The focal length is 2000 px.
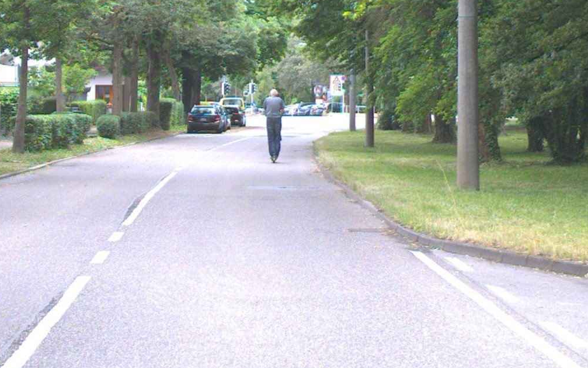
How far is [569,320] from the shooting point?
1474 centimetres

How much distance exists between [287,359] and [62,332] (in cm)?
193

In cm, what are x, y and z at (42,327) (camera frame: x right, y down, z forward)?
(-172, 98, 1369)

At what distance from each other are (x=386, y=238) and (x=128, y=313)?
8475 mm

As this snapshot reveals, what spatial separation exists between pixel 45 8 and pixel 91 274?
32511 millimetres

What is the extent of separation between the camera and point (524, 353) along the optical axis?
40.9ft

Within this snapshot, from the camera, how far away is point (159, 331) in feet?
43.9

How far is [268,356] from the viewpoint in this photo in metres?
12.2

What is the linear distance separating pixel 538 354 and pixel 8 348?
10.8 feet

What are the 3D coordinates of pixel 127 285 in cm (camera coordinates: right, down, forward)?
(-140, 85, 1684)

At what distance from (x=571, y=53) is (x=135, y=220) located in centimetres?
1085

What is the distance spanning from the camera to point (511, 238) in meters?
20.4

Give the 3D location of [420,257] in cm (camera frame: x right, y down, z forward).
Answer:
(128, 74, 2042)

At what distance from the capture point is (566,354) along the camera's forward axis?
41.0ft

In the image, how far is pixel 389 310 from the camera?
49.2ft

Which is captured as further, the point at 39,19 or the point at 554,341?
the point at 39,19

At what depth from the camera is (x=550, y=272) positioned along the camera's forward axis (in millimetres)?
18910

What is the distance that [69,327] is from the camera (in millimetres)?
13649

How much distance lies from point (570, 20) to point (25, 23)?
13.3 meters
